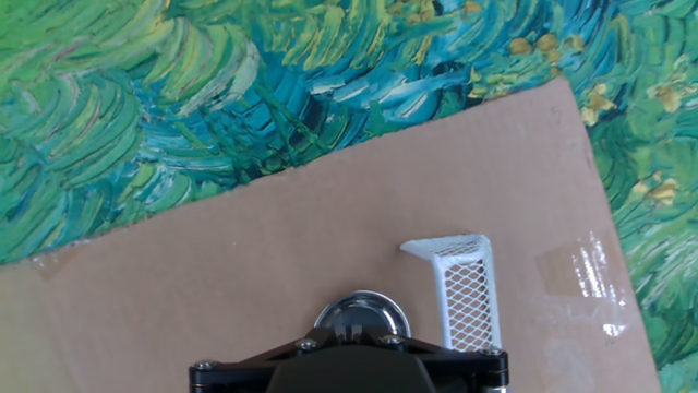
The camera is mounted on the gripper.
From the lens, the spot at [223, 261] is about 29.3 centimetres away.
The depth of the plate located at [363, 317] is 29.3 centimetres.
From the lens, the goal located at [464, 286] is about 31.2 centimetres away.
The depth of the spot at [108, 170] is 28.2 centimetres.
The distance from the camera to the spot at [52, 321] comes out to 27.4 centimetres.
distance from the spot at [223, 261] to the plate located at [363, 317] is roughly 9.0 centimetres
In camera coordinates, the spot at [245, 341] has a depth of 29.5 centimetres.
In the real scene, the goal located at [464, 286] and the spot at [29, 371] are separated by 25.5 centimetres, point to point.
